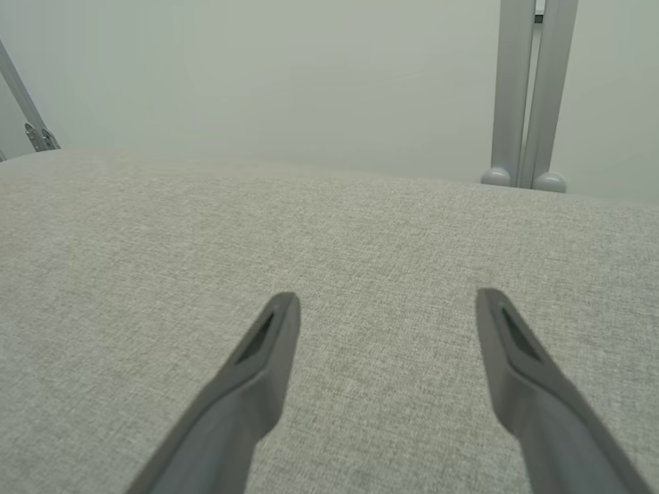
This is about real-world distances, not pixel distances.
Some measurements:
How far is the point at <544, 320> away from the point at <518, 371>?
11.3 cm
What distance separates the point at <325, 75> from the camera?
61.9 cm
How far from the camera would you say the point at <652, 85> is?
43.3 cm
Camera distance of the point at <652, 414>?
13.5 cm
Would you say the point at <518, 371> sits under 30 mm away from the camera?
no
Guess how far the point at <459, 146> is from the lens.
57.8 cm
